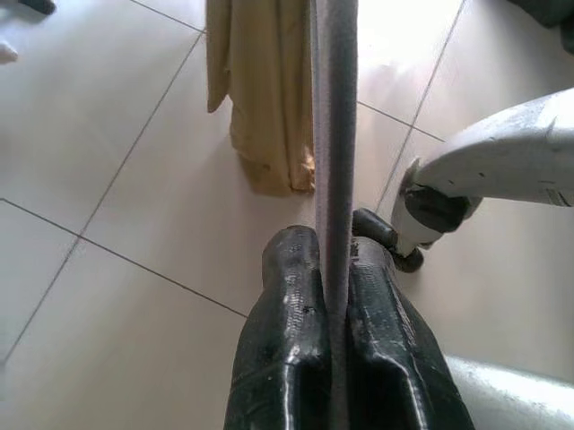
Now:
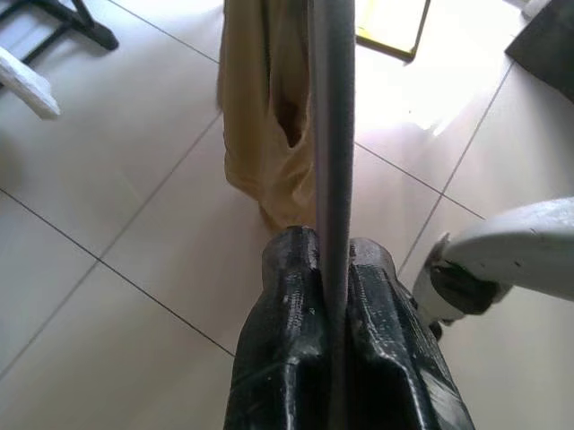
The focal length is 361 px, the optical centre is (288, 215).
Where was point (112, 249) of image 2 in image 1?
[92, 223]
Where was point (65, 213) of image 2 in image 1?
[36, 195]
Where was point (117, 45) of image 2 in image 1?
[53, 8]
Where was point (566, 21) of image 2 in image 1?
out of view
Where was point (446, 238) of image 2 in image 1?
[416, 164]
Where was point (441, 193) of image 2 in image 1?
[411, 126]
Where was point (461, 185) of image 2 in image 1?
[429, 115]
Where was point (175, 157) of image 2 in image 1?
[139, 122]
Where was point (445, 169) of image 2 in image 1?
[412, 101]
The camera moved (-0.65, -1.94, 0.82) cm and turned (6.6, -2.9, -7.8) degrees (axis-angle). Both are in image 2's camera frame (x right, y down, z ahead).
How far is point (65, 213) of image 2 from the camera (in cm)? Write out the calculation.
Same point in image 1: (36, 195)
Lens distortion: small
Corrected for the turn = (36, 195) rotated by (-6.6, 2.9, 7.8) degrees = (65, 205)
Disparity in y = 205 - 213 = -8 px, too small to triangulate
Depth by eye ≈ 81.6 cm
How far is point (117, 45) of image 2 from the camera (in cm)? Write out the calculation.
Same point in image 1: (53, 8)
Lens distortion: small
Corrected for the turn = (53, 8) rotated by (-6.6, 2.9, 7.8) degrees = (116, 39)
Disparity in y = 39 - 45 = -6 px, too small to triangulate
Depth by eye ≈ 93.4 cm
